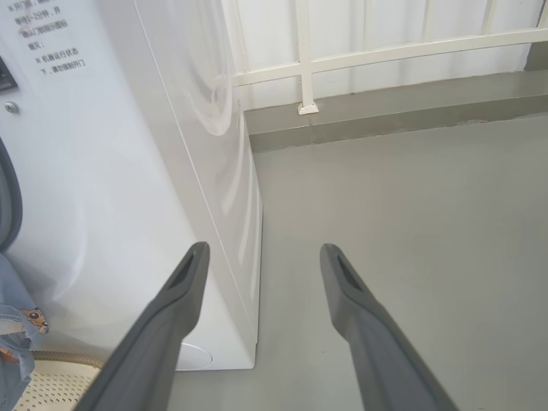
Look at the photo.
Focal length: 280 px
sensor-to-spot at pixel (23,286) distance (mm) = 276
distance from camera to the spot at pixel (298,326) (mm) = 469
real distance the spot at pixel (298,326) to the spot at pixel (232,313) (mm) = 189
